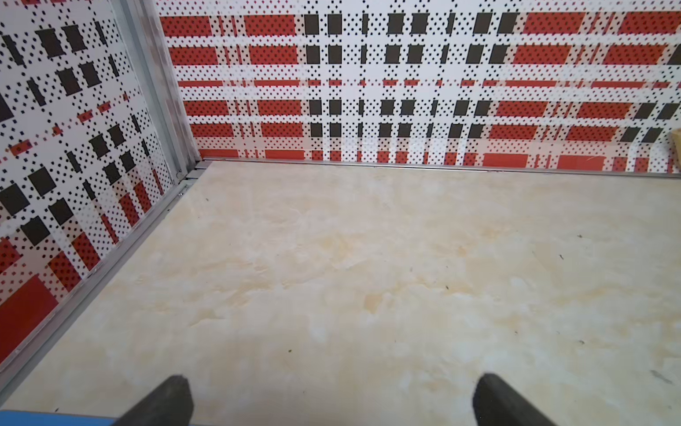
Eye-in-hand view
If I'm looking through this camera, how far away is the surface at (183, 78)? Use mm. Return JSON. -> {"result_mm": 441}
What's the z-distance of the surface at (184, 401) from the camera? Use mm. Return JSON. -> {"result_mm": 139}
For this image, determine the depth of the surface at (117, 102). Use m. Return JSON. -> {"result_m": 0.378}
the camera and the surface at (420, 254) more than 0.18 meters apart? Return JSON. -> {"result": true}
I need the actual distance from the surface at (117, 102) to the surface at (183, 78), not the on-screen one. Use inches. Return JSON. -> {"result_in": 3.9}
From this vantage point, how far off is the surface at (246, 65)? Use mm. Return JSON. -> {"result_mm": 430}
